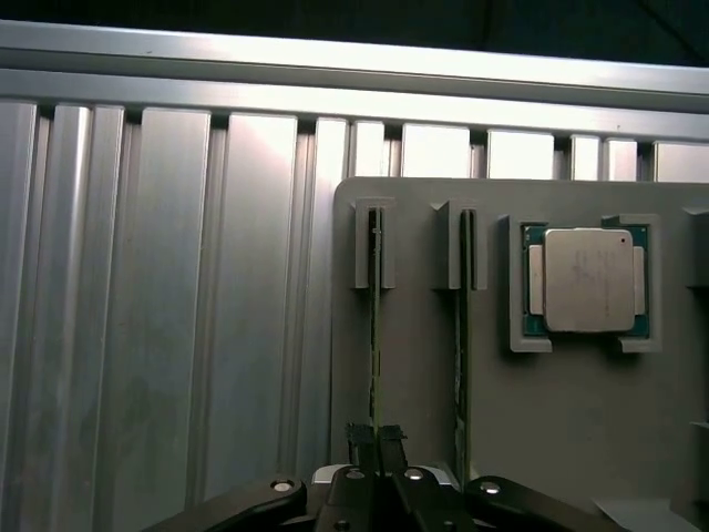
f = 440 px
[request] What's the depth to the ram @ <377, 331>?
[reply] 6.8 inches
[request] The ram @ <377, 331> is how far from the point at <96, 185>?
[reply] 5.6 inches
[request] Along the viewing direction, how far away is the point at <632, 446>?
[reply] 7.5 inches
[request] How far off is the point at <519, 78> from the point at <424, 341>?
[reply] 5.2 inches
